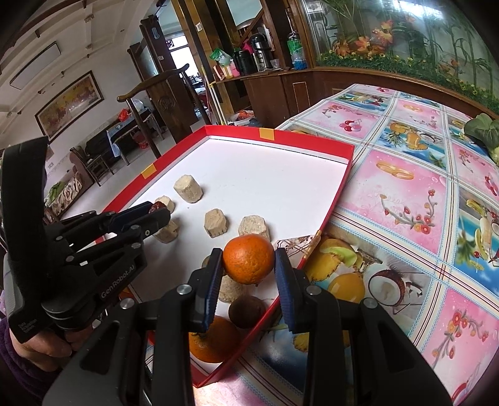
1. If a point cloud filter discards everything nearer than a cutoff distance, which of the pale cut chunk near [186, 186] or the brown ball near [246, 310] could survive while the other is cut?
The pale cut chunk
2. Suppose the orange near [248, 255] and the pale cut chunk near [186, 186] traded spots. Would the orange near [248, 255] then be nearer the camera than the pale cut chunk near [186, 186]?
No
